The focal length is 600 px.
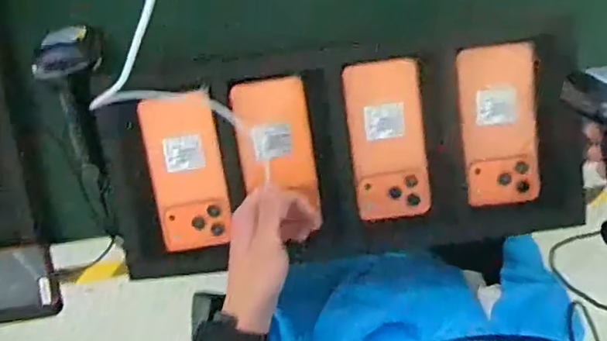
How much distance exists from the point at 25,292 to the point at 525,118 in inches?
24.46

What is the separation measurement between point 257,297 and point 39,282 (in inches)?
14.01

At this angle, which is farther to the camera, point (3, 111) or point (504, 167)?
point (3, 111)

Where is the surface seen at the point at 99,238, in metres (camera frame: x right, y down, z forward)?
(-0.255, 0.085, 0.753)

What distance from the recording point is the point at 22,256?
29.21 inches

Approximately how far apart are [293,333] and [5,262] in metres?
0.388

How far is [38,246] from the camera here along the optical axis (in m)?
0.743

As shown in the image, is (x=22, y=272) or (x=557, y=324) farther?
(x=22, y=272)

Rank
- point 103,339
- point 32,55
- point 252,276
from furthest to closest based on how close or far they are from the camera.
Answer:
1. point 103,339
2. point 32,55
3. point 252,276

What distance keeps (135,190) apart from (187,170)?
61mm

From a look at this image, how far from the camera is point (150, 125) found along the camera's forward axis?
0.630 meters

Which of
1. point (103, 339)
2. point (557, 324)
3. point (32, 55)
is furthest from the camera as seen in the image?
point (103, 339)

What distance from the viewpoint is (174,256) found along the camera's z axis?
65.2cm

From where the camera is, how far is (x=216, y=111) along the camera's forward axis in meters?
0.636

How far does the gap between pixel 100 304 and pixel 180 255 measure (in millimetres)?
229

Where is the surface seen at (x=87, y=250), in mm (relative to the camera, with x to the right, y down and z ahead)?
(-271, 100, 754)

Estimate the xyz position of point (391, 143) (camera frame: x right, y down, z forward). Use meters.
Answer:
(0.092, -0.028, 0.633)

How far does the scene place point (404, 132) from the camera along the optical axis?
2.068ft

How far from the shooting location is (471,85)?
24.51 inches

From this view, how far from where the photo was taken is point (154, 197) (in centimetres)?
63.7

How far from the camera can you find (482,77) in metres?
0.619

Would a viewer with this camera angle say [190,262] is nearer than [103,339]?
Yes

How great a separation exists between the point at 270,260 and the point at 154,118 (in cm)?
20.9
